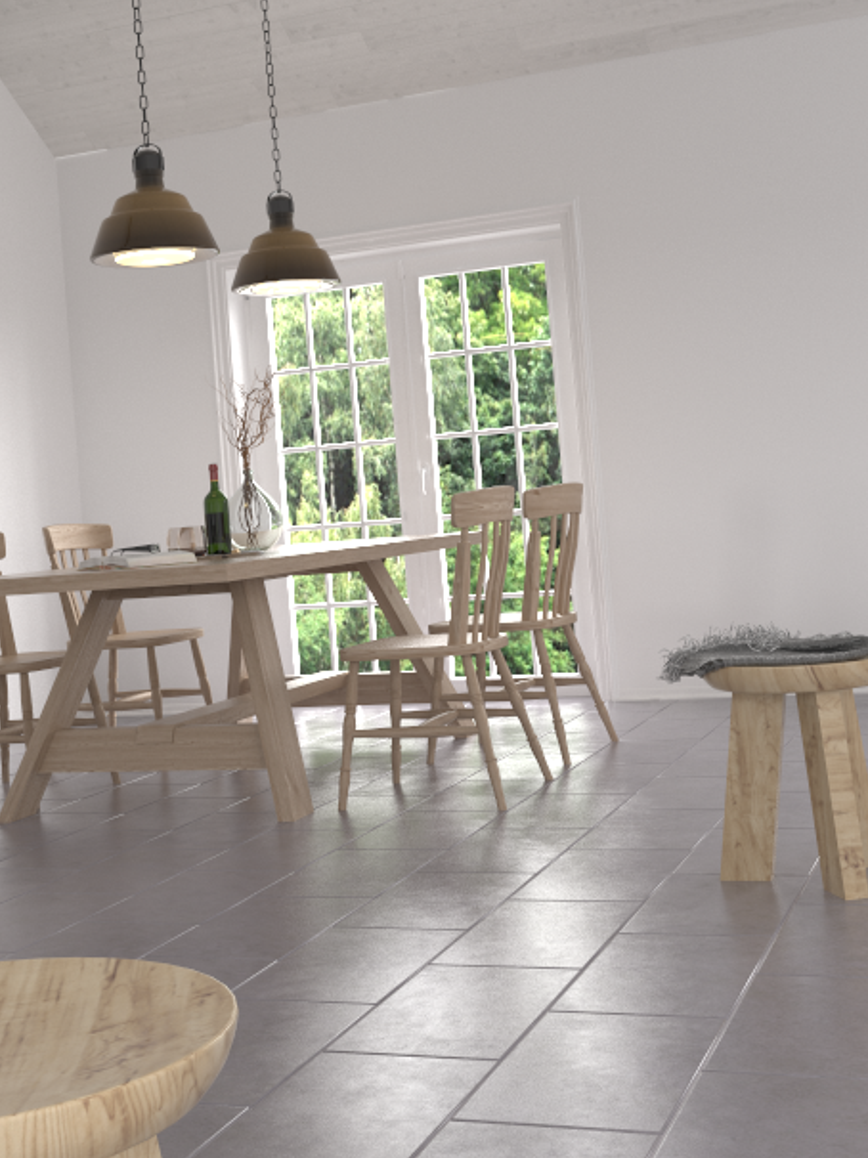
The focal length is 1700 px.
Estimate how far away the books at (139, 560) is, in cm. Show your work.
Endpoints: (81, 561), (198, 561)
Physical span ≈ 34.7 cm
Span in the image = 198 - 81 = 117 px
Depth = focal length * physical span / span in the image = 1700 * 34.7 / 117 = 504.2 cm
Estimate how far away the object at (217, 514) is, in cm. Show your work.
Endpoints: (212, 463), (219, 554)
Physical span ≈ 29.8 cm
Span in the image = sqrt((219 - 212)^2 + (554 - 463)^2) = 91 px
Depth = focal length * physical span / span in the image = 1700 * 29.8 / 91 = 556.7 cm
